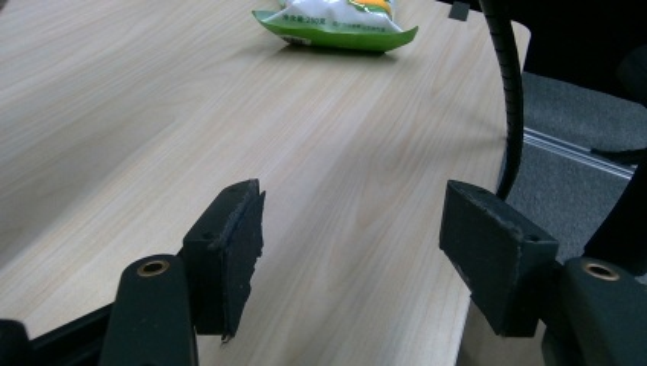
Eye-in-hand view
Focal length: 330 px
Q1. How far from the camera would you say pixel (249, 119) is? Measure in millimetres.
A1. 254 mm

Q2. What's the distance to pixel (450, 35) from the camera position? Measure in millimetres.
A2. 360 mm

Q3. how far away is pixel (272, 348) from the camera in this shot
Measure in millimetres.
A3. 156 mm

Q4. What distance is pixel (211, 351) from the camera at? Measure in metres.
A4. 0.153 m

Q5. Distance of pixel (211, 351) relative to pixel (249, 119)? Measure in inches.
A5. 6.4 in

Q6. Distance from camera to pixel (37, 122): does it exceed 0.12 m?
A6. yep

